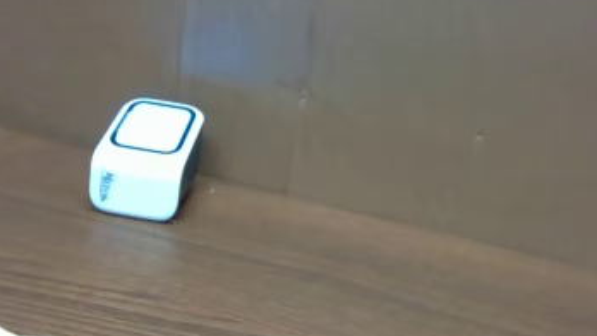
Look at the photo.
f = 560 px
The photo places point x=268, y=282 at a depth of 0.473m.
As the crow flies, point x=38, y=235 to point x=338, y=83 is 0.335m.
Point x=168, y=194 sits 0.534m from the camera.
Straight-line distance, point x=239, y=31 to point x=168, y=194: 0.203m.
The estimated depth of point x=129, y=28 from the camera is 0.657m.
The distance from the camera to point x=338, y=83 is 0.607m.
